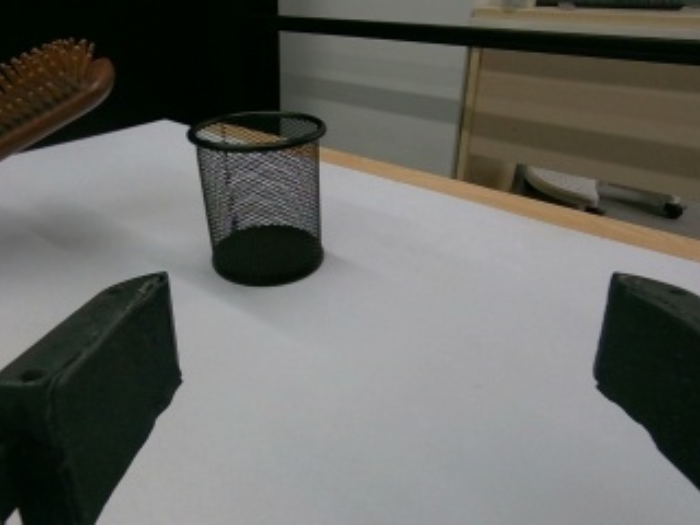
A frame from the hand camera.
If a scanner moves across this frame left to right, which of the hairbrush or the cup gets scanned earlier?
The hairbrush.
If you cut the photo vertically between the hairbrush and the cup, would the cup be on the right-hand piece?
Yes.
